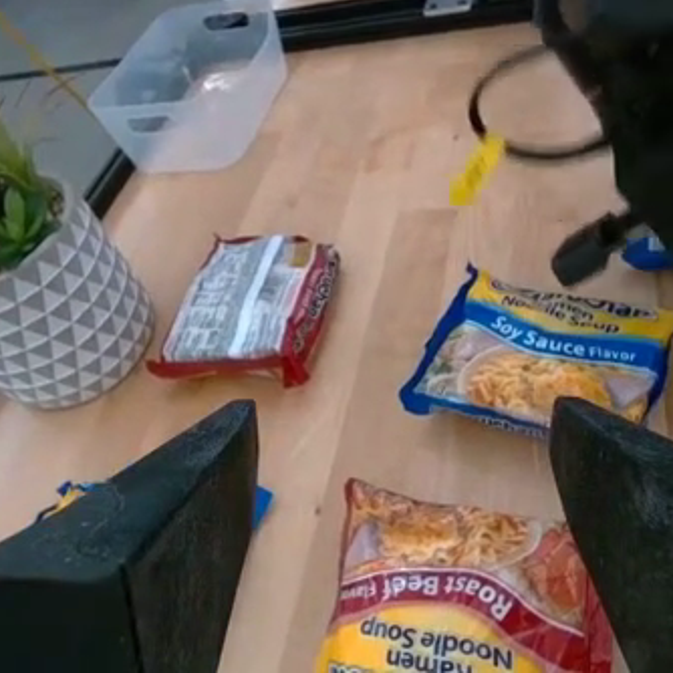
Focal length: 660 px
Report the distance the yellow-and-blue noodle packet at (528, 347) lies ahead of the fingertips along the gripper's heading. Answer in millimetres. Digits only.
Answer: 238
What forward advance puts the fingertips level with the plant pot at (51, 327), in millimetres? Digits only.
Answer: 299
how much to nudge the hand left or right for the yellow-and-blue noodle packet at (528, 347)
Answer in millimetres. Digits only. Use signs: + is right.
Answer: 84
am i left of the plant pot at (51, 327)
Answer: No
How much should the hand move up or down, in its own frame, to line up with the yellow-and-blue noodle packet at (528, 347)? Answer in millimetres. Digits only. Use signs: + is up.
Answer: -84
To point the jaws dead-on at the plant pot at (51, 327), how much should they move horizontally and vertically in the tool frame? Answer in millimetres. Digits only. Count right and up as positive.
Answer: [-211, -96]
